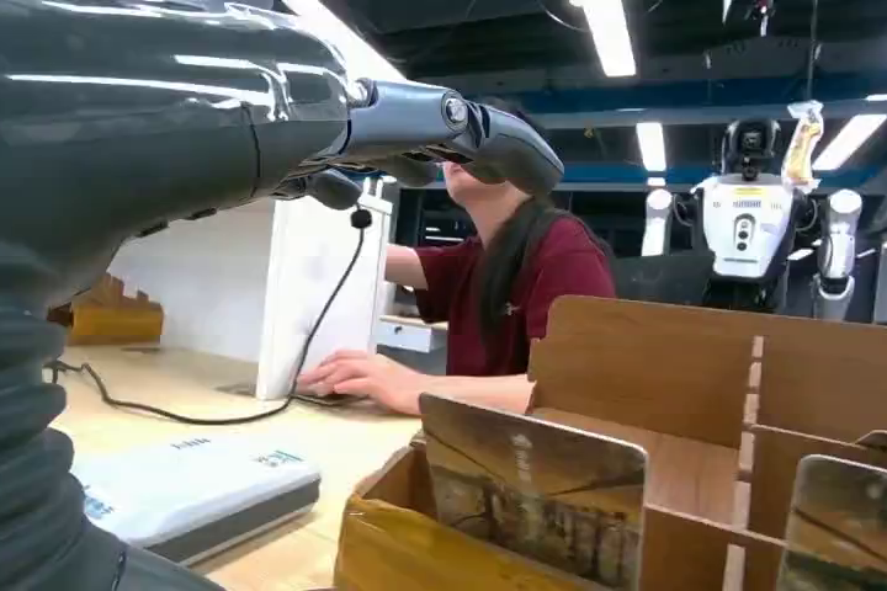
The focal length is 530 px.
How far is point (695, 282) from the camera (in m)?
0.997
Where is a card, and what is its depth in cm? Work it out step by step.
Pixel: (537, 483)
Edge pixels: (430, 466), (641, 521)
Apparent size = √((641 - 430)² + (521 - 466)²) = 218 px
Real size ≈ 5.5 cm
Depth = focal length · real size / apparent size = 530 · 5.5 / 218 = 13.4 cm
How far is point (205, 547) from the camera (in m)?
0.234
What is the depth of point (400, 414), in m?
0.585
